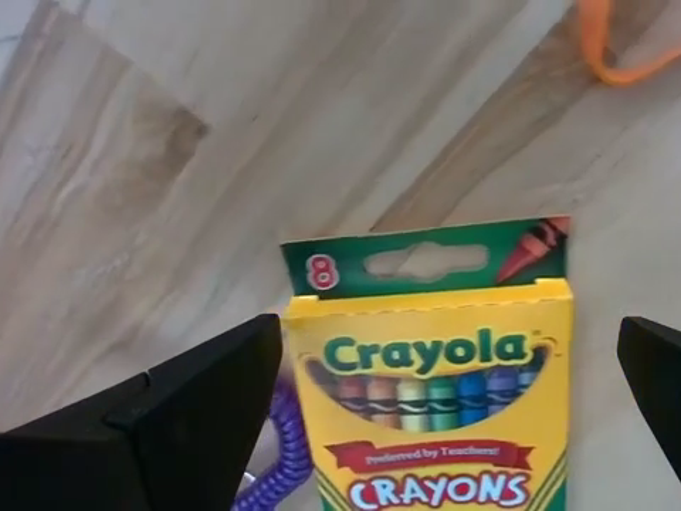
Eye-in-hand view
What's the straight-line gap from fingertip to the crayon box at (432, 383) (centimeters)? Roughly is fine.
~2 centimeters
